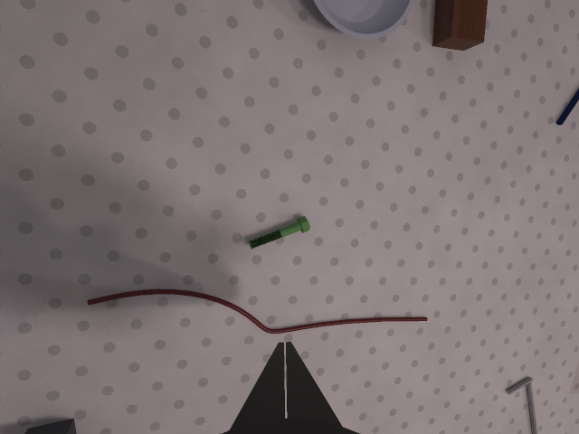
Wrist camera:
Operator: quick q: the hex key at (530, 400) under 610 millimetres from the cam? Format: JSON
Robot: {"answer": true}
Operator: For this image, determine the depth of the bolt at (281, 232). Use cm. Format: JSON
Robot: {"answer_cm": 20.9}
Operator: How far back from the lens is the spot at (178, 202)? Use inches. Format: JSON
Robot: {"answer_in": 7.6}
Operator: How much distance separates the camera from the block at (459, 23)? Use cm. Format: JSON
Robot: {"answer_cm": 21.3}
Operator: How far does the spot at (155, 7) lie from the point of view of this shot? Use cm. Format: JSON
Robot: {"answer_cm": 17.6}
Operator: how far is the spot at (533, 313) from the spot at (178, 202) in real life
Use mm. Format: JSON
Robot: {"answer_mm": 332}
